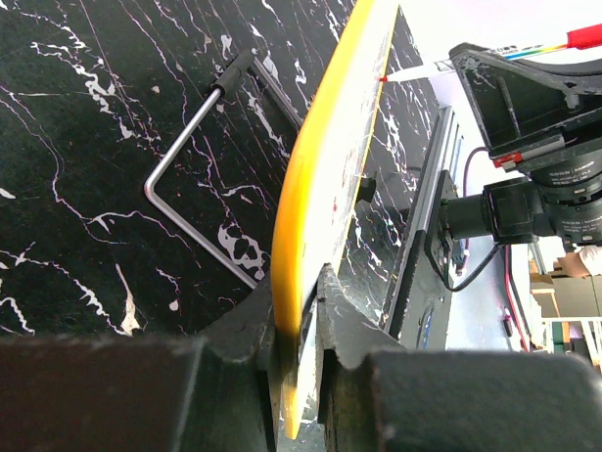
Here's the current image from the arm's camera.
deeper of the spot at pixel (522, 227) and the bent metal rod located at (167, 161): the spot at pixel (522, 227)
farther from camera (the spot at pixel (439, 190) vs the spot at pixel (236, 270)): the spot at pixel (439, 190)
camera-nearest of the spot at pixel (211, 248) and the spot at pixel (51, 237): the spot at pixel (51, 237)
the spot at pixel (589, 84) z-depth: 26.0 centimetres
